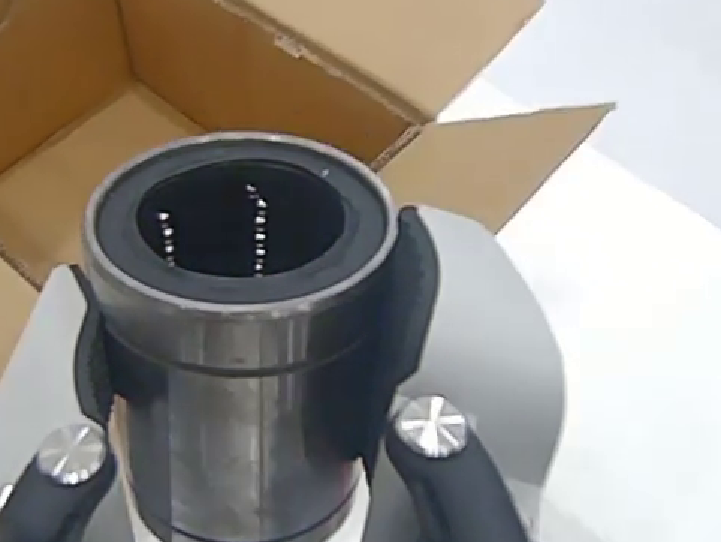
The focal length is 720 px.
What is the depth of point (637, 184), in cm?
59.3
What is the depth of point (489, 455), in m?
0.083
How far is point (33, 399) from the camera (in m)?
0.098
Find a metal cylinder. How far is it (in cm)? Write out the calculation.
Location: (234, 413)
Edge pixels: (110, 343), (376, 359)
Size in the image = √((376 - 110)² + (359 - 343)²) = 266 px
Real size ≈ 4.1 cm
Depth = focal length · real size / size in the image = 720 · 4.1 / 266 = 11.1 cm
